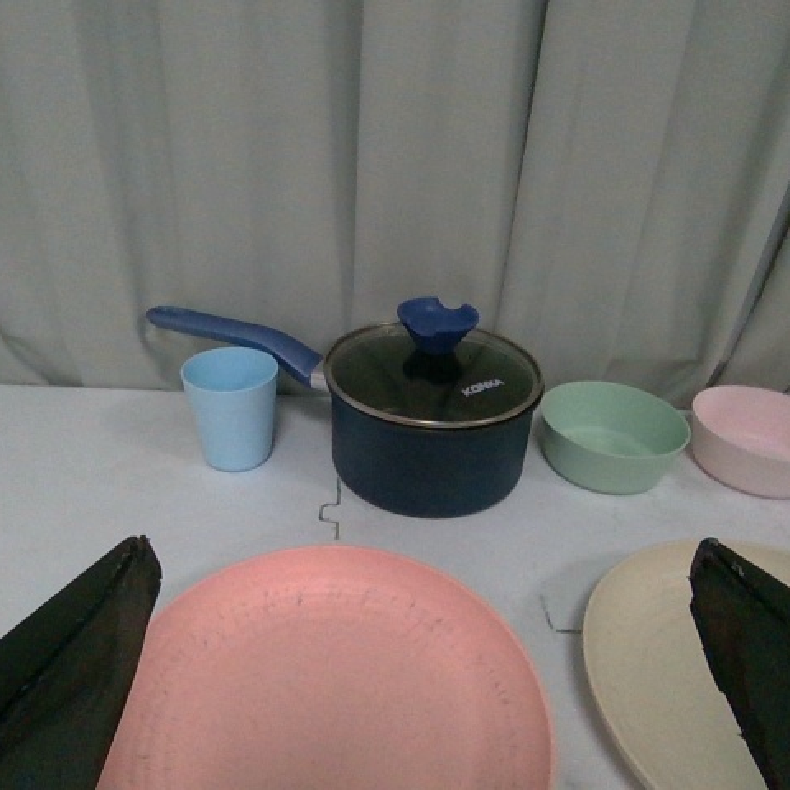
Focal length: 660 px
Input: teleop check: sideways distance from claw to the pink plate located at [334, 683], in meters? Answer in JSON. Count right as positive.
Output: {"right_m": -0.017}
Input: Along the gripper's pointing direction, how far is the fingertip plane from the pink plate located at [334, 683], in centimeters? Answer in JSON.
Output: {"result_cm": 16.6}
